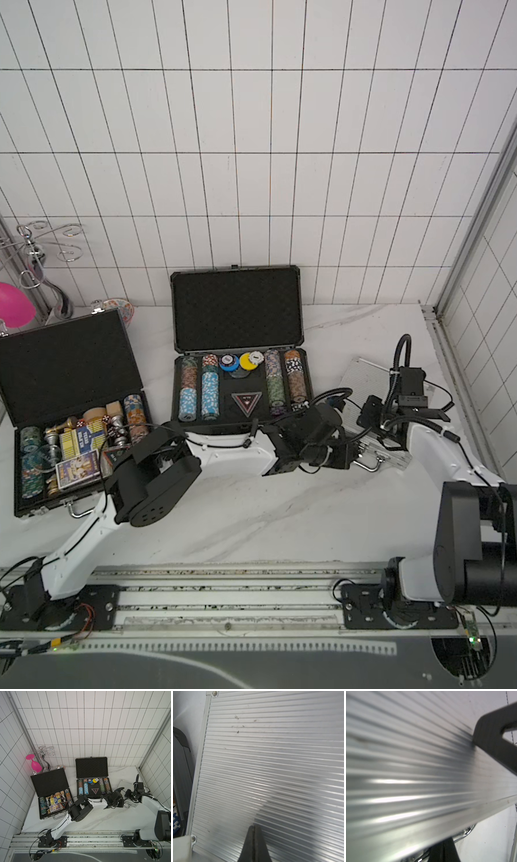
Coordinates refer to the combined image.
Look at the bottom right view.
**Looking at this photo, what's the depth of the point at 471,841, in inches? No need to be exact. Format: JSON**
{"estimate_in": 5}

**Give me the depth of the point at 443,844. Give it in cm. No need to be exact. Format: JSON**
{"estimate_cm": 7}

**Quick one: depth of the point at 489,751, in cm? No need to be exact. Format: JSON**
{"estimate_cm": 5}

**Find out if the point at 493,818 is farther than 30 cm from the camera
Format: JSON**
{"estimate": false}

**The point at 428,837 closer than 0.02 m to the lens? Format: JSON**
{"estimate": false}

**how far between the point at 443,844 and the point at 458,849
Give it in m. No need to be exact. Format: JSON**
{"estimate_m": 0.08}

